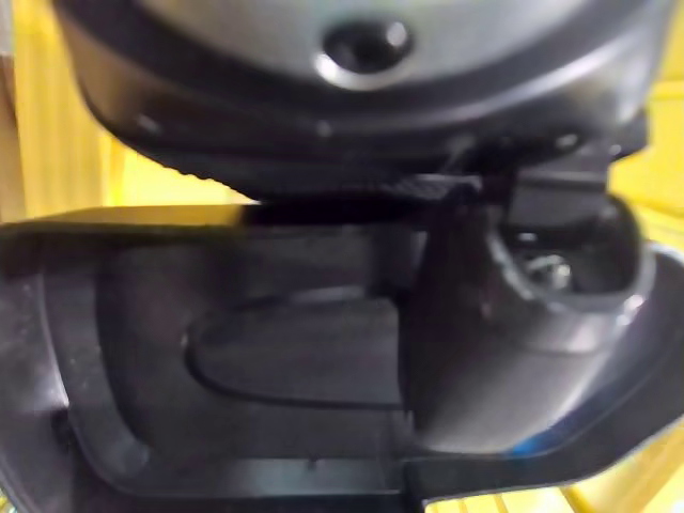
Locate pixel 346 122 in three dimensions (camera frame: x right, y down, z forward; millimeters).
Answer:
(-1, -22, 46)

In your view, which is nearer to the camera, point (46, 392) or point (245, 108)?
point (245, 108)

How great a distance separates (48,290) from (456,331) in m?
0.136

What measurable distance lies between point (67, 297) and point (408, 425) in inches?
5.50

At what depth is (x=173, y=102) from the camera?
0.047 meters

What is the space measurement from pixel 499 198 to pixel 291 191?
0.041 meters

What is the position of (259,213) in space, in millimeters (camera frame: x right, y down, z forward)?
(-27, -18, 91)

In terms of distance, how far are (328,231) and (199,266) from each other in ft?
0.151

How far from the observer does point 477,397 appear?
6.4cm

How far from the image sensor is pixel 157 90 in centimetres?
4.5

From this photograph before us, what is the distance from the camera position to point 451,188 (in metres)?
0.062

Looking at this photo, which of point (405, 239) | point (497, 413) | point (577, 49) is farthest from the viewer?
point (405, 239)

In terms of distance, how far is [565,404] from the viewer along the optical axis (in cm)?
6.1

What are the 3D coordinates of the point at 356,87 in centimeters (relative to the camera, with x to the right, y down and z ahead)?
(0.0, -2.5, 4.3)

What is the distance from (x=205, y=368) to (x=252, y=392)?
20 mm

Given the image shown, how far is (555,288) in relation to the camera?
0.046 m

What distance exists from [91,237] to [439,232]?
0.110 m

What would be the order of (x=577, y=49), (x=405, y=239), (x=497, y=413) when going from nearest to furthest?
(x=577, y=49)
(x=497, y=413)
(x=405, y=239)

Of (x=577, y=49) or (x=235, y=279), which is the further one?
(x=235, y=279)

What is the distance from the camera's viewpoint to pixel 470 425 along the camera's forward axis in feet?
0.229

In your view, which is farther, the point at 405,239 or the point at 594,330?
the point at 405,239

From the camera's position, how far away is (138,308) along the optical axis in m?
0.113

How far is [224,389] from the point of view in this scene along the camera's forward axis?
0.413ft
